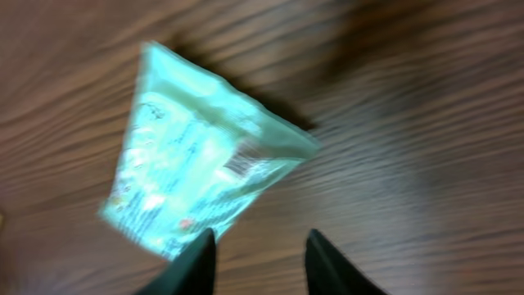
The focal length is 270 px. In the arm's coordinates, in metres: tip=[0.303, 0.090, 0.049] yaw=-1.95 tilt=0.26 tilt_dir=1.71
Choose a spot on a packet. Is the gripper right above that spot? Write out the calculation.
Packet: at (211, 148)
Spot straight below the gripper: (279, 174)
Gap right in the image ≈ -0.032 m
Gap up in the image ≈ 0.013 m
Image right, in the arm's axes = (cos(yaw), sin(yaw)) = (cos(-1.95), sin(-1.95)) = (-0.370, -0.929)
Image up, in the arm's axes = (-sin(yaw), cos(yaw)) = (0.929, -0.370)
Move = gap right × image right + gap up × image up = -0.032 × (-0.370, -0.929) + 0.013 × (0.929, -0.370) = (0.024, 0.025) m
Goal = tip + move = (0.303, 0.090) + (0.024, 0.025) = (0.327, 0.115) m
Length of the move = √(0.024² + 0.025²) = 0.035 m
Lined up (within 0.02 m)? 0.035 ≥ 0.02, so no
